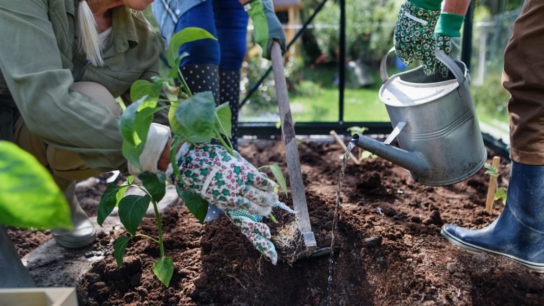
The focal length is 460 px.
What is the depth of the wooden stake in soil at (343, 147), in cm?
263.1
